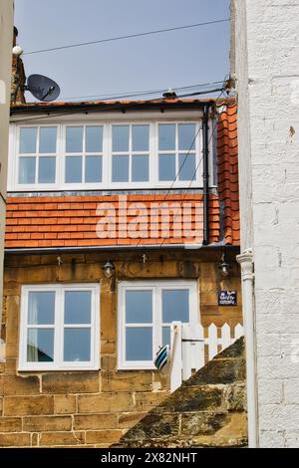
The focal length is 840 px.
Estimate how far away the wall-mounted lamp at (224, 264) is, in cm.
1312.5
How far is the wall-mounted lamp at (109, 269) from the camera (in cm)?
1332.8
